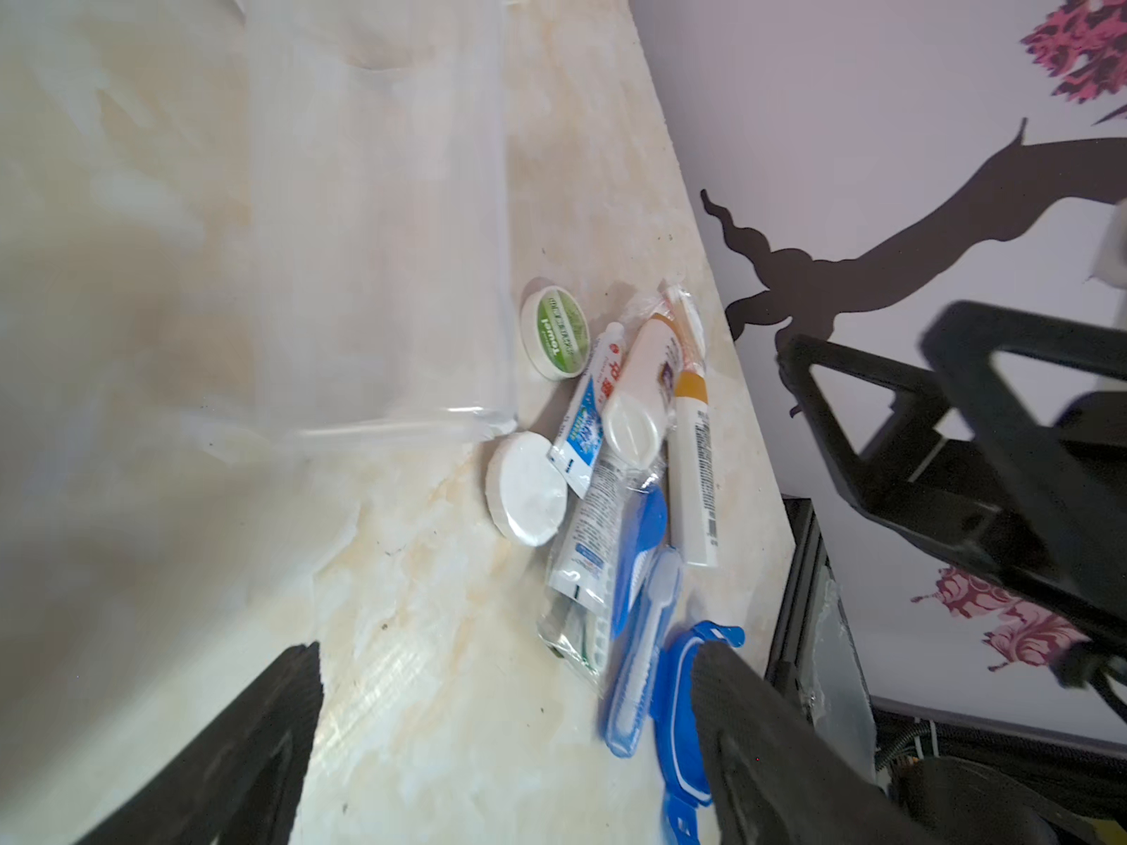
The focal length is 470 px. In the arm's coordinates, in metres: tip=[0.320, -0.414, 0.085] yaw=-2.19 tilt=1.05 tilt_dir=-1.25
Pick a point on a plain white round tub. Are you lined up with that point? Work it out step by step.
Plain white round tub: at (526, 488)
Where the gripper would land if lowered straight down: (328, 635)
Offset right in the image ≈ 0.079 m
Offset up in the image ≈ 0.049 m
Image right, in the arm's axes = (cos(yaw), sin(yaw)) = (cos(-2.19), sin(-2.19)) = (-0.580, -0.814)
Image up, in the arm's axes = (-sin(yaw), cos(yaw)) = (0.814, -0.580)
Move = offset right × image right + offset up × image up = 0.079 × (-0.580, -0.814) + 0.049 × (0.814, -0.580) = (-0.006, -0.093) m
Goal = tip + move = (0.320, -0.414) + (-0.006, -0.093) = (0.314, -0.507) m
Length of the move = √((-0.006)² + (-0.093)²) = 0.093 m
Lined up (within 0.02 m)? 0.093 ≥ 0.02, so no
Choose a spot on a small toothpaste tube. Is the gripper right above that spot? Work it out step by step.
Small toothpaste tube: at (584, 424)
Where the gripper would land if lowered straight down: (328, 635)
Offset right in the image ≈ 0.116 m
Offset up in the image ≈ 0.082 m
Image right, in the arm's axes = (cos(yaw), sin(yaw)) = (cos(-2.19), sin(-2.19)) = (-0.580, -0.814)
Image up, in the arm's axes = (-sin(yaw), cos(yaw)) = (0.814, -0.580)
Move = offset right × image right + offset up × image up = 0.116 × (-0.580, -0.814) + 0.082 × (0.814, -0.580) = (-0.001, -0.142) m
Goal = tip + move = (0.320, -0.414) + (-0.001, -0.142) = (0.319, -0.556) m
Length of the move = √((-0.001)² + (-0.142)²) = 0.142 m
Lined up (within 0.02 m)? 0.142 ≥ 0.02, so no
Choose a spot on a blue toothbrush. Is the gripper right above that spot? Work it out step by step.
Blue toothbrush: at (642, 643)
Where the gripper would land if lowered straight down: (328, 635)
Offset right in the image ≈ 0.171 m
Offset up in the image ≈ -0.018 m
Image right, in the arm's axes = (cos(yaw), sin(yaw)) = (cos(-2.19), sin(-2.19)) = (-0.580, -0.814)
Image up, in the arm's axes = (-sin(yaw), cos(yaw)) = (0.814, -0.580)
Move = offset right × image right + offset up × image up = 0.171 × (-0.580, -0.814) + (-0.018) × (0.814, -0.580) = (-0.114, -0.129) m
Goal = tip + move = (0.320, -0.414) + (-0.114, -0.129) = (0.206, -0.543) m
Length of the move = √((-0.114)² + (-0.129)²) = 0.172 m
Lined up (within 0.02 m)? 0.172 ≥ 0.02, so no
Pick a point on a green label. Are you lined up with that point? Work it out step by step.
Green label: at (554, 333)
Where the gripper would land if lowered straight down: (328, 635)
Offset right in the image ≈ 0.107 m
Offset up in the image ≈ 0.129 m
Image right, in the arm's axes = (cos(yaw), sin(yaw)) = (cos(-2.19), sin(-2.19)) = (-0.580, -0.814)
Image up, in the arm's axes = (-sin(yaw), cos(yaw)) = (0.814, -0.580)
Move = offset right × image right + offset up × image up = 0.107 × (-0.580, -0.814) + 0.129 × (0.814, -0.580) = (0.043, -0.162) m
Goal = tip + move = (0.320, -0.414) + (0.043, -0.162) = (0.363, -0.576) m
Length of the move = √(0.043² + (-0.162)²) = 0.168 m
Lined up (within 0.02 m)? 0.168 ≥ 0.02, so no
